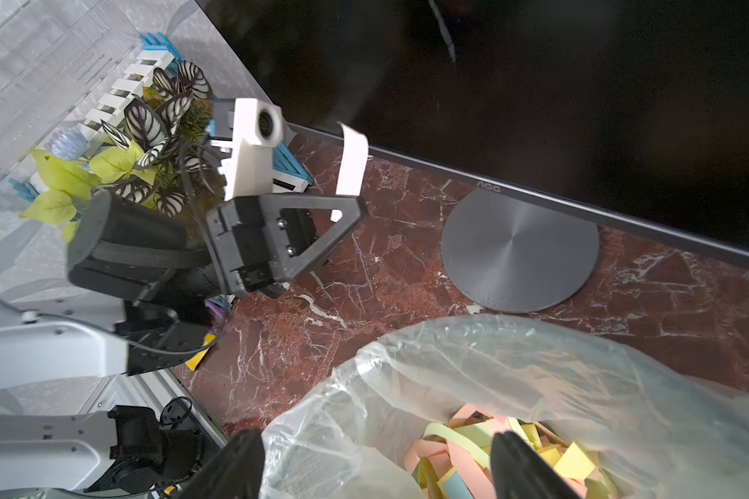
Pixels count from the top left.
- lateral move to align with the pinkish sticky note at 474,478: right by 0.09 m
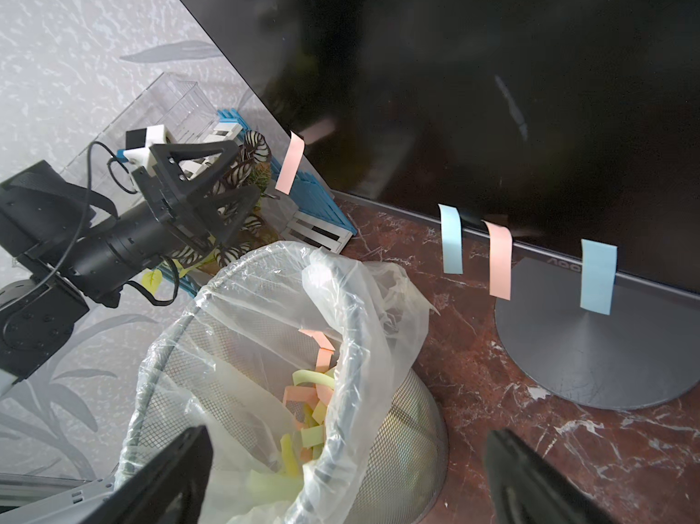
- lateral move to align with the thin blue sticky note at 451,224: right by 0.10 m
